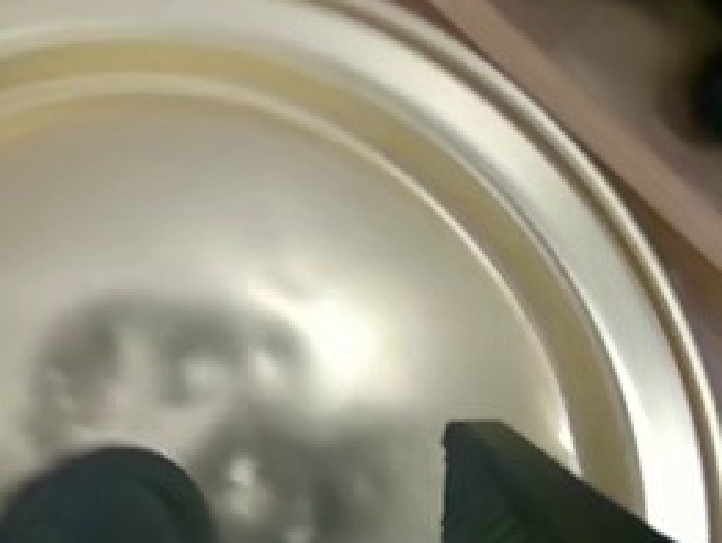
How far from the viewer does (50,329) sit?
148 mm

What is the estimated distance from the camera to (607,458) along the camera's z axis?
0.509 feet

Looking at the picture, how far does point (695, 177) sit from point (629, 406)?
0.086 meters

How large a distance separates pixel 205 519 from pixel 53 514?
0.027 metres

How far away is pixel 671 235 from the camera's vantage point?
0.696 feet

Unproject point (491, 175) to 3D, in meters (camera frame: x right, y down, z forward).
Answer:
(0.019, -0.014, 0.158)

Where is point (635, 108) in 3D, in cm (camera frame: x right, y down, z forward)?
(5.6, -3.4, 22.6)

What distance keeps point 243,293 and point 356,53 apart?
1.53 inches

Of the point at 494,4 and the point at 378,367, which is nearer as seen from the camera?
the point at 378,367

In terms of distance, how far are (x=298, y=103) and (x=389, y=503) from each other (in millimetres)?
59

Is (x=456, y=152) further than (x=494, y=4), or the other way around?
(x=494, y=4)

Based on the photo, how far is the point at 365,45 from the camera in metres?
0.157

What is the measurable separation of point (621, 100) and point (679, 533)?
103mm

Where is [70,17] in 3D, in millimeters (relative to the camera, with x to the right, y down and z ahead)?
(-42, -37, 153)

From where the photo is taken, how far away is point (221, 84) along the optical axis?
0.159 m

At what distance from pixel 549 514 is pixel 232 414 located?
0.063 meters

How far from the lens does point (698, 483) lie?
0.152 meters

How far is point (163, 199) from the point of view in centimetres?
15.4

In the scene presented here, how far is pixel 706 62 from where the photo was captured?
0.215m

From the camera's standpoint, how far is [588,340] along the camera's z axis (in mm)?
156
